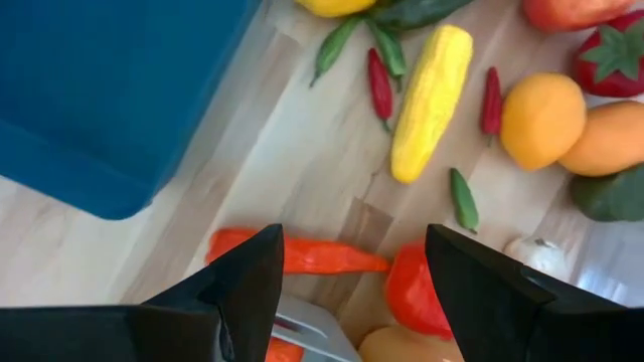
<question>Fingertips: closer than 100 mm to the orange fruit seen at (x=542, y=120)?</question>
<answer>no</answer>
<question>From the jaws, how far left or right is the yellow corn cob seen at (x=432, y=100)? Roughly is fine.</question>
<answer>right 68 mm</answer>
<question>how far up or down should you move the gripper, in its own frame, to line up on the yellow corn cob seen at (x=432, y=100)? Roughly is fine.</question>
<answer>up 32 mm</answer>
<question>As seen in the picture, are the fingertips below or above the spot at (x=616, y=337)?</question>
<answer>above</answer>
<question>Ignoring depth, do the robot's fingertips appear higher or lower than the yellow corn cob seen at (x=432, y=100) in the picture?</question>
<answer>lower</answer>
